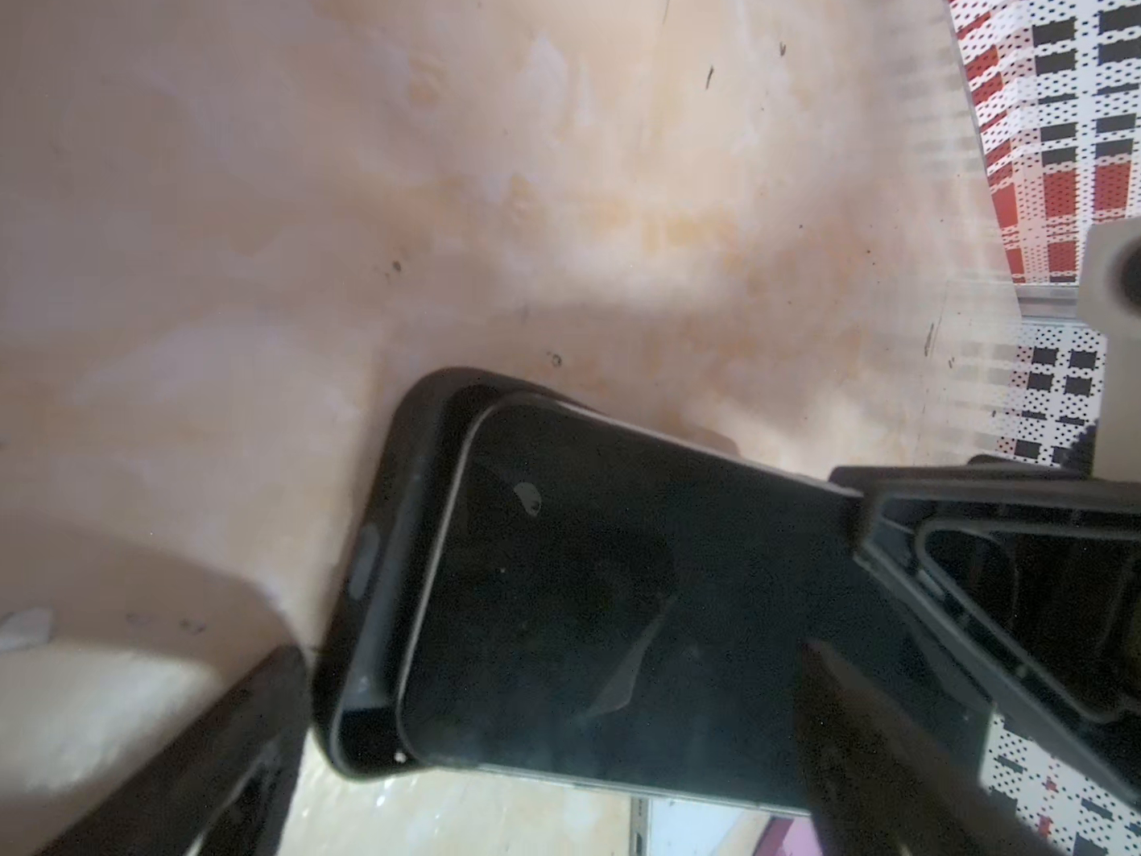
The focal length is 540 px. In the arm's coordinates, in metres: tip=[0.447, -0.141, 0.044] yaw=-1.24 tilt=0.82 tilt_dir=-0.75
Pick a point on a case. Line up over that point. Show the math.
Case: at (367, 601)
Spot straight below the gripper: (486, 640)
Gap right in the picture ≈ -0.020 m
Gap up in the picture ≈ 0.011 m
Picture right, in the arm's axes = (cos(yaw), sin(yaw)) = (cos(-1.24), sin(-1.24)) = (0.325, -0.946)
Picture up, in the arm's axes = (-sin(yaw), cos(yaw)) = (0.946, 0.325)
Move = gap right · picture right + gap up · picture up = -0.020 · (0.325, -0.946) + 0.011 · (0.946, 0.325) = (0.004, 0.022) m
Goal = tip + move = (0.447, -0.141) + (0.004, 0.022) = (0.451, -0.119) m
Length of the move = √(0.004² + 0.022²) = 0.022 m
Lined up before moving (within 0.02 m)? 0.022 ≥ 0.02, so no
